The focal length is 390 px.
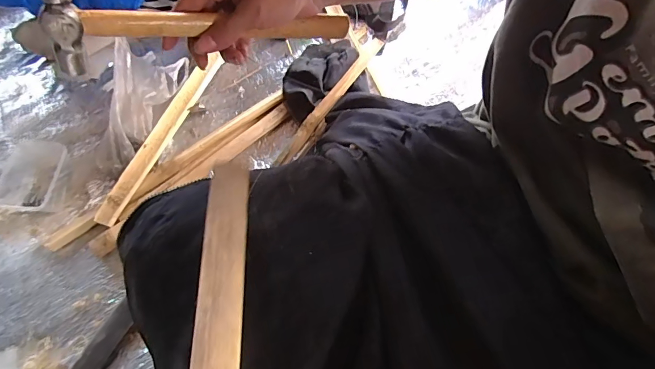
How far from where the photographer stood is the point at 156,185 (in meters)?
0.57

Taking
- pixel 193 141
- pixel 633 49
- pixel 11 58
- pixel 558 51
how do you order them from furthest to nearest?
pixel 11 58 > pixel 193 141 > pixel 558 51 > pixel 633 49

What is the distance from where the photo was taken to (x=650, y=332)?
0.28 m

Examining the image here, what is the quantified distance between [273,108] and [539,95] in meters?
0.40

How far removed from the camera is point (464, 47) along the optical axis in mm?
661

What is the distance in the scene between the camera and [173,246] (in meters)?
0.32

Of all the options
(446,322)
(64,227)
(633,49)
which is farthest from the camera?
(64,227)

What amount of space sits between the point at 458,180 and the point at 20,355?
0.56 metres

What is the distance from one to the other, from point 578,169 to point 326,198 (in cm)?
19.8

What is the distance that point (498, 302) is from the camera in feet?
1.03

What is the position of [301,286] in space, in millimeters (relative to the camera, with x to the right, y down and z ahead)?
(-22, 82, 320)

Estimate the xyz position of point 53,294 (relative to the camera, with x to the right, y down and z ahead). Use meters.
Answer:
(-0.367, 0.146, 0.519)

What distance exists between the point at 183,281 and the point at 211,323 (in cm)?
7.0

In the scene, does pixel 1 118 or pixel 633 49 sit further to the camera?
pixel 1 118

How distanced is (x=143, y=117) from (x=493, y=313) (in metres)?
0.53

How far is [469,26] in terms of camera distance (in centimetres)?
67.8

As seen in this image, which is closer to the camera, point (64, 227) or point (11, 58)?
point (64, 227)

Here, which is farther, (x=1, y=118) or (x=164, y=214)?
(x=1, y=118)

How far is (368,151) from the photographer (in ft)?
1.28

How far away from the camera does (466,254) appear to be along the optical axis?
0.33 metres

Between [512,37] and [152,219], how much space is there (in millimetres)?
330

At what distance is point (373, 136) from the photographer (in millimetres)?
410

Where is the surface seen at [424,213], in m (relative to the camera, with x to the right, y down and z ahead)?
(0.082, 0.024, 0.337)
